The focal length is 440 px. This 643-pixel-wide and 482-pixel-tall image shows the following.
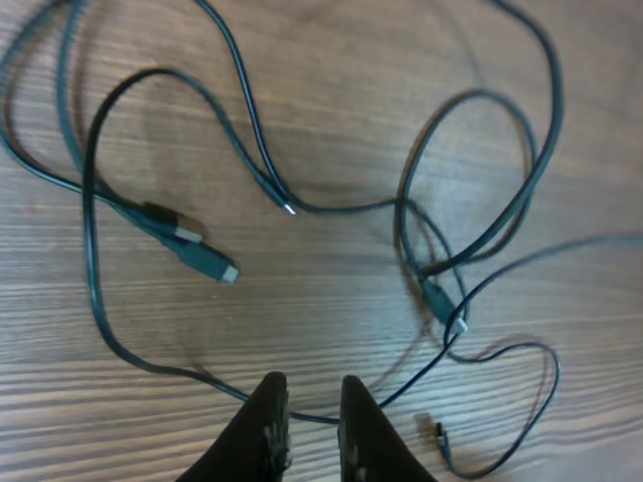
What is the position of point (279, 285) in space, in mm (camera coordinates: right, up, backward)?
(-23, -25, -240)

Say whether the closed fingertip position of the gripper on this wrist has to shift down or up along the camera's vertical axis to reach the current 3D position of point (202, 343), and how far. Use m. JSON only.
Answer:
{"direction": "down", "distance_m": 0.020}

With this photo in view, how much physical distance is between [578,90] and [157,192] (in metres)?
0.295

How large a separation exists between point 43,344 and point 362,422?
182 millimetres

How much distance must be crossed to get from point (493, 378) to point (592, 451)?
207 mm

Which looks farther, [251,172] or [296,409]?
[296,409]

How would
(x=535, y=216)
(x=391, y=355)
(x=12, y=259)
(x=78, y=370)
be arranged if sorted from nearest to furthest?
(x=12, y=259), (x=78, y=370), (x=391, y=355), (x=535, y=216)

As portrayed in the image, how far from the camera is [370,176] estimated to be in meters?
0.250

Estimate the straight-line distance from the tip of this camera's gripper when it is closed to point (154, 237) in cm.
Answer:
13.9

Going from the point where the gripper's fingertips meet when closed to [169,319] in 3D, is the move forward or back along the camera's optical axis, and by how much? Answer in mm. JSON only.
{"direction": "forward", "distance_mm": 122}

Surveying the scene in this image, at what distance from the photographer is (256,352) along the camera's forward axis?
24.4 centimetres

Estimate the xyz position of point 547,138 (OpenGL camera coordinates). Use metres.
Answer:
(0.160, 0.073, -0.308)

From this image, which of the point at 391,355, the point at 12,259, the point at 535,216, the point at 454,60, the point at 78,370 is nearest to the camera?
the point at 12,259

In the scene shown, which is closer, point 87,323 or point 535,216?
point 87,323

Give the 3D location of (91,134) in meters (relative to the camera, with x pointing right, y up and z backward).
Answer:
(-0.098, 0.045, -0.183)

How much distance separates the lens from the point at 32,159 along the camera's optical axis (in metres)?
0.176

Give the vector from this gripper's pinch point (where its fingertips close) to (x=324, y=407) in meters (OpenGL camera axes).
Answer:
(0.004, -0.072, -0.180)

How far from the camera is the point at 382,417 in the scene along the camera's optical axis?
0.073 m

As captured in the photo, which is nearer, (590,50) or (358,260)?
(358,260)

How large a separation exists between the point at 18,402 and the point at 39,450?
0.028 metres

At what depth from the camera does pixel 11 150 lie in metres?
0.171

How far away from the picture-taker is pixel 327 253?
249 mm

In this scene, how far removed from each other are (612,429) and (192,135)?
1.671ft

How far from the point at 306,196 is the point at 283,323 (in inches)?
2.88

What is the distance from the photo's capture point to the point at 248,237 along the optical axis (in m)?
0.226

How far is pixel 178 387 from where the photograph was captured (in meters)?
0.228

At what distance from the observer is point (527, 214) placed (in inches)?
12.48
